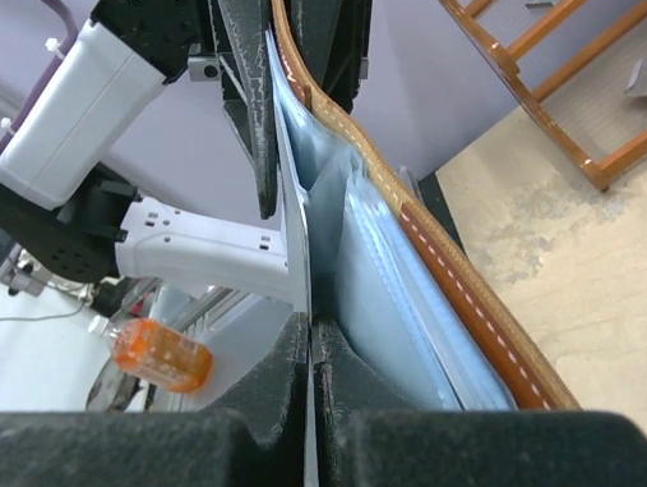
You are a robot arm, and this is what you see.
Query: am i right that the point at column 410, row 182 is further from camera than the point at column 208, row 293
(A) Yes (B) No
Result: B
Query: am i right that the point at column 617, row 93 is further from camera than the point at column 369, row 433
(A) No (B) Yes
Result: B
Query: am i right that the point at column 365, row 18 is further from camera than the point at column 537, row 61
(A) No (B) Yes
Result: A
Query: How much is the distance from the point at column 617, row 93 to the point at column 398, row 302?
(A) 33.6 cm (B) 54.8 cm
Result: B
